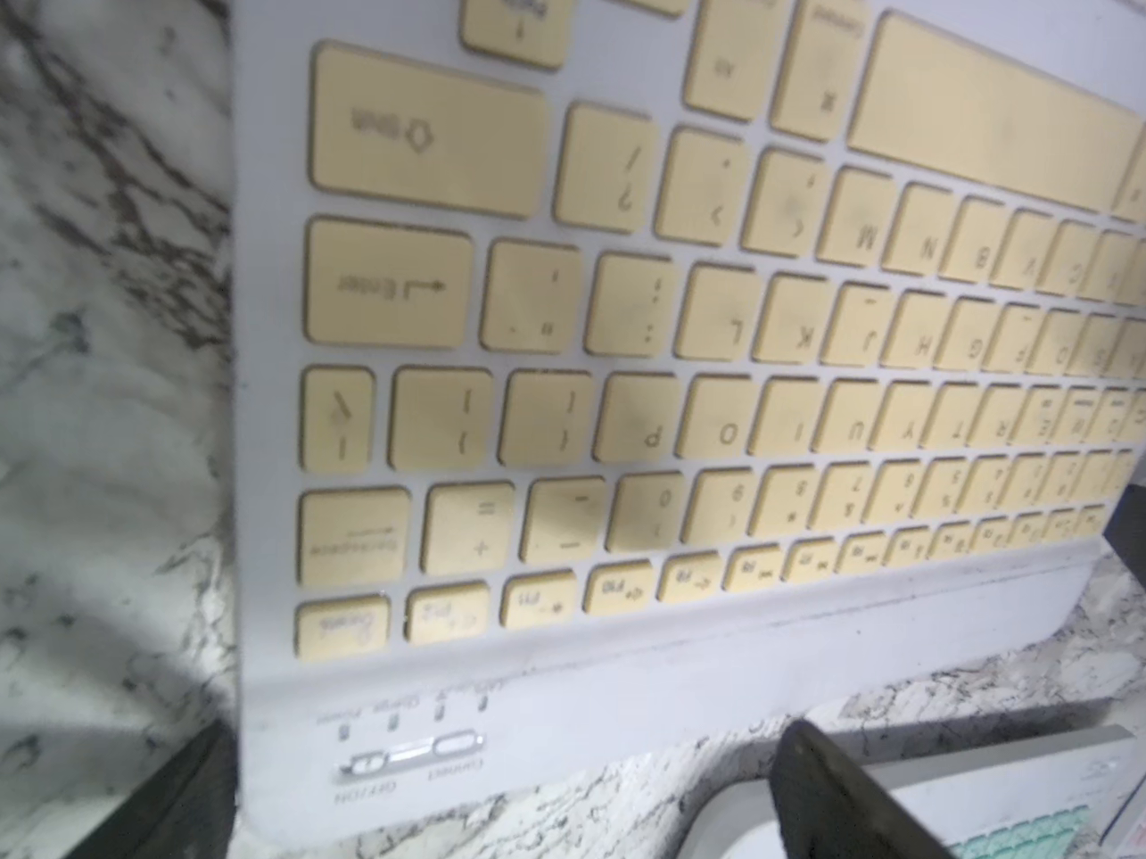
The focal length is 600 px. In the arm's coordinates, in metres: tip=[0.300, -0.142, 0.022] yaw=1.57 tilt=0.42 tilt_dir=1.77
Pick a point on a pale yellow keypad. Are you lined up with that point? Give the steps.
Pale yellow keypad: pixel (828, 26)
Where the gripper would land: (463, 684)
Gap right in the picture ~ 0.060 m
Gap up in the picture ~ 0.099 m
Picture right, in the arm's axes = (cos(yaw), sin(yaw)) = (cos(1.57), sin(1.57)) = (0.001, 1.000)
Picture up, in the arm's axes = (-sin(yaw), cos(yaw)) = (-1.000, 0.001)
Move = gap right * picture right + gap up * picture up = 0.060 * (0.001, 1.000) + 0.099 * (-1.000, 0.001) = (-0.099, 0.060) m
Goal = tip + move = (0.300, -0.142) + (-0.099, 0.060) = (0.201, -0.082) m
Distance to move = sqrt((-0.099)**2 + 0.060**2) = 0.116 m
Lined up (within 0.02 m)? 0.116 >= 0.02, so no
